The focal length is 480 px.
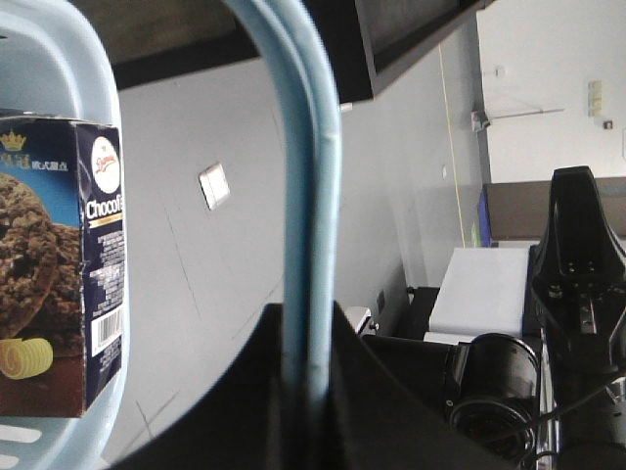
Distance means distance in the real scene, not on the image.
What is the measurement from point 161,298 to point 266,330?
1313 millimetres

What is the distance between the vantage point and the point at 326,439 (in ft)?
0.286

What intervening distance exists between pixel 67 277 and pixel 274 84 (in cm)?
17.9

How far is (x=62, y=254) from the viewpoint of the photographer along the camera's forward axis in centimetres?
22.0

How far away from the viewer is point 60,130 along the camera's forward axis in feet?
0.697

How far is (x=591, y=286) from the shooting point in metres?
0.321

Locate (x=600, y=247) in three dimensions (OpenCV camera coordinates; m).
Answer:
(0.194, 0.019, 0.316)

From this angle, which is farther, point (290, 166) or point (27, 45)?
point (27, 45)

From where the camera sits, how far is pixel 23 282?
0.720 ft

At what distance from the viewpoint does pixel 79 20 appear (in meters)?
0.229

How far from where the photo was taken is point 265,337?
102 mm

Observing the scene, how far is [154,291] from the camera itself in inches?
52.02

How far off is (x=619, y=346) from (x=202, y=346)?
1316mm

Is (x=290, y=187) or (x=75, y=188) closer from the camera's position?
(x=290, y=187)

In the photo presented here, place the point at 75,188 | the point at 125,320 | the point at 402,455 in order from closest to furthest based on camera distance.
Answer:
the point at 402,455 < the point at 75,188 < the point at 125,320

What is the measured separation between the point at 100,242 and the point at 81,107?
6.8cm

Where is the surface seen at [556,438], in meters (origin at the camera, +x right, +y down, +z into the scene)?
(0.185, 0.160, 0.355)

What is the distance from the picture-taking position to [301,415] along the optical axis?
8.5 cm

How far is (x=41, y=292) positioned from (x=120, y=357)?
0.059 m

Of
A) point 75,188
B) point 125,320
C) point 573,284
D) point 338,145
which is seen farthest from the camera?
point 573,284

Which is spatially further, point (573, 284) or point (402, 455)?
point (573, 284)

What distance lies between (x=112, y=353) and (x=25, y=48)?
151mm

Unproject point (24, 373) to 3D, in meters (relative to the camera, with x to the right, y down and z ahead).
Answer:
(-0.126, 0.071, 0.221)
